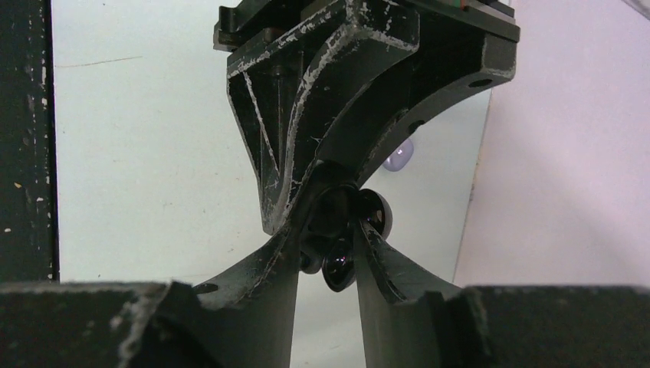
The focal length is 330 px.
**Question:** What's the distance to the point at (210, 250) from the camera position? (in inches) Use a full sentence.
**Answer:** Seen from the camera, the point at (210, 250) lies at a depth of 17.0 inches.

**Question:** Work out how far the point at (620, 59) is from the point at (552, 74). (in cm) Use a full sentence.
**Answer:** A straight line from the point at (620, 59) to the point at (552, 74) would be 9.6 centimetres long.

